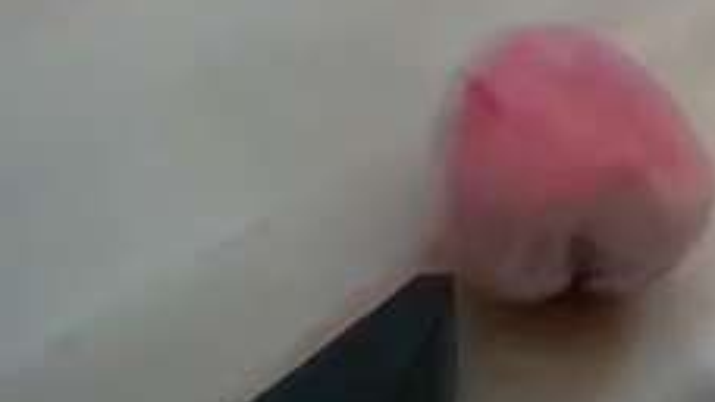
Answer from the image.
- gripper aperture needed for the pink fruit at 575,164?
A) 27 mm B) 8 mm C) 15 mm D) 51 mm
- A) 27 mm
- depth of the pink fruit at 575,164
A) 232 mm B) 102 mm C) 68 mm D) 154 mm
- B) 102 mm
